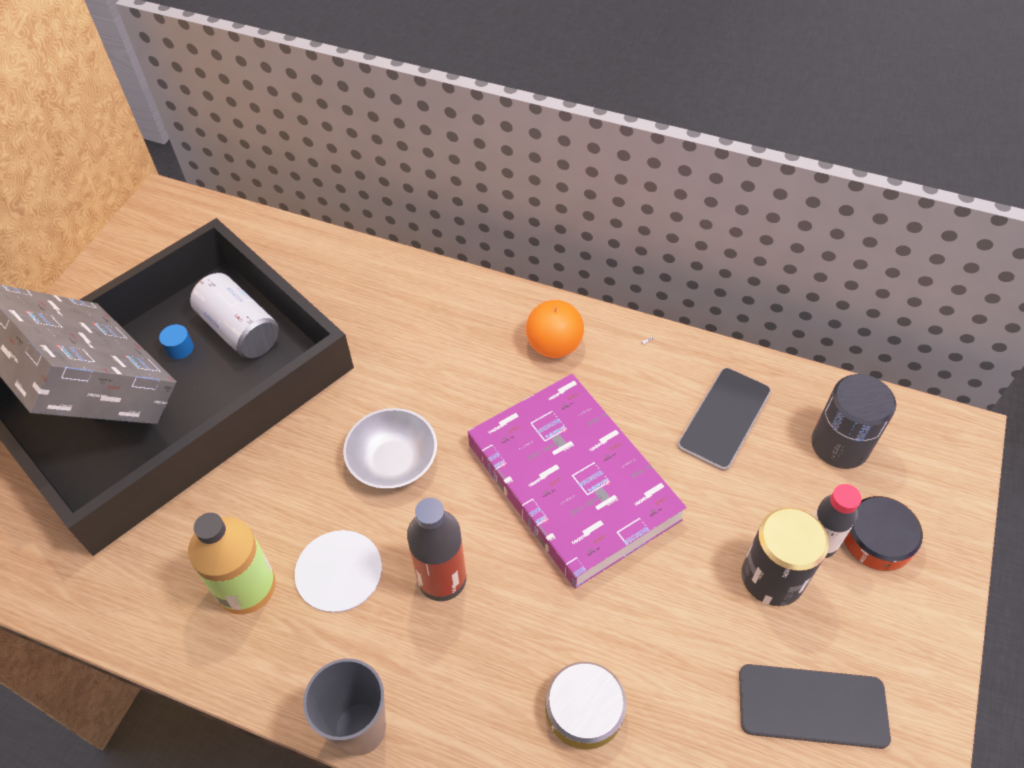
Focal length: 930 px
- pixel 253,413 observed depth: 1.173 m
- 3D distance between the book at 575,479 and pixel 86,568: 0.595 m
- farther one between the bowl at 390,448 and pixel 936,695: the bowl at 390,448
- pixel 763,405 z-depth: 1.221 m
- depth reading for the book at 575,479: 1.130 m
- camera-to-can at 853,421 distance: 1.088 m
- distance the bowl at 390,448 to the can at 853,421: 0.568 m
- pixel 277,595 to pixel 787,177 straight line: 0.797 m
